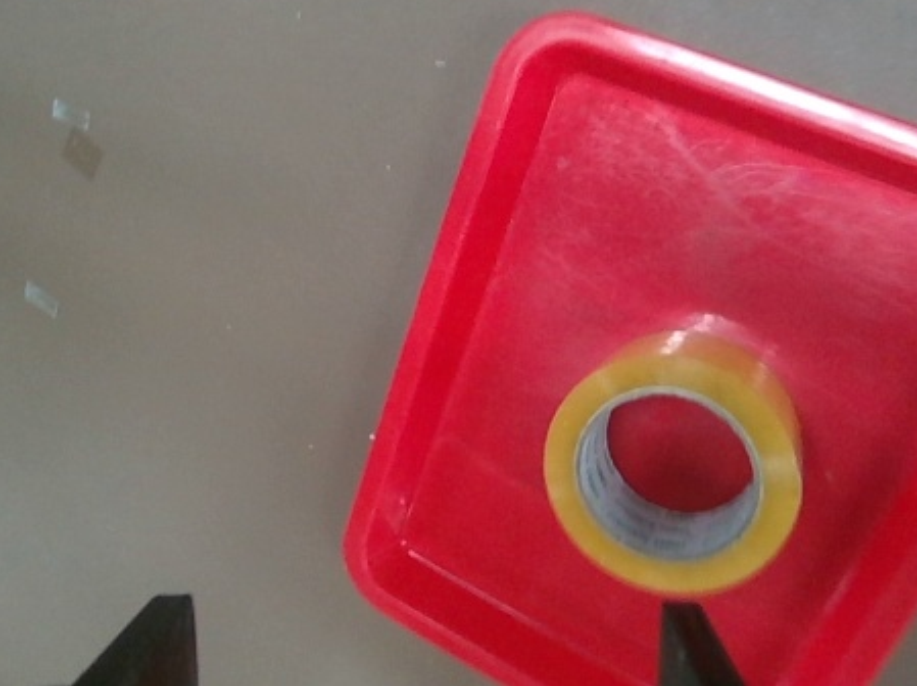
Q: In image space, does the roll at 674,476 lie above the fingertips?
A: Yes.
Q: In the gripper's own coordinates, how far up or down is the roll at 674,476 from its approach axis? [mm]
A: Go 41 mm down.
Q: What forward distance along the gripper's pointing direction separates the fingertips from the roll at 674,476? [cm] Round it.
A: 23 cm ahead.
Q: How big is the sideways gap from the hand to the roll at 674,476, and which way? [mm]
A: 108 mm right, approximately.
